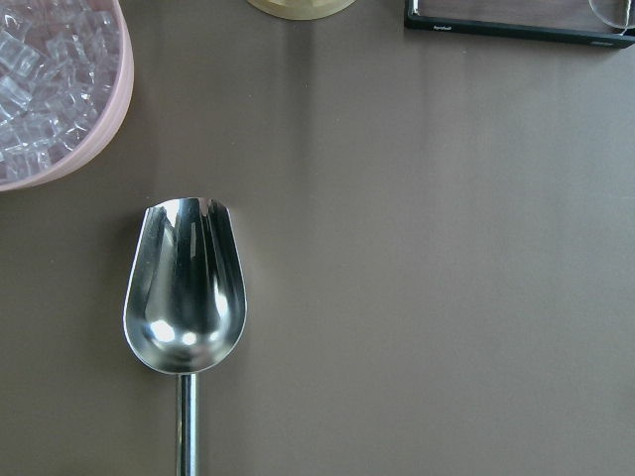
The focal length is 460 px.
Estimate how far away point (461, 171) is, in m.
0.417
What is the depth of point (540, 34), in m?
0.413
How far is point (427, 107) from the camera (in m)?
0.417
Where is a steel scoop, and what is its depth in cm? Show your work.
Location: (186, 298)
Opposite edges: (123, 325), (236, 344)
Size in pixels = sqrt((236 - 123)^2 + (344 - 325)^2) = 115 px
Physical size: about 9.0 cm
Depth = focal length * physical size / size in pixels = 460 * 9.0 / 115 = 36.0 cm
